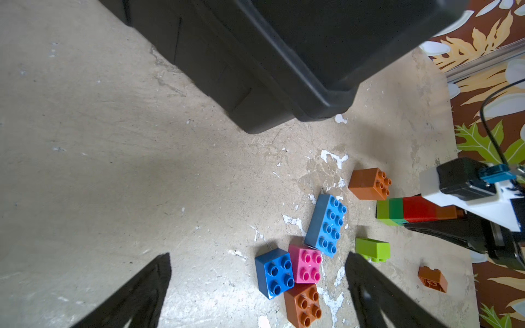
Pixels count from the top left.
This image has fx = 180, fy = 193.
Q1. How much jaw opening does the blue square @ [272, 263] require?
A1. In reality, the blue square @ [272, 263] is 35 millimeters wide.

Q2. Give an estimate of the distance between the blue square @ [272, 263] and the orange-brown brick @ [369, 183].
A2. Straight-line distance, the blue square @ [272, 263] to the orange-brown brick @ [369, 183]: 173 millimeters.

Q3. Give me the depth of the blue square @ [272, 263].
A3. The blue square @ [272, 263] appears at a camera distance of 179 millimeters.

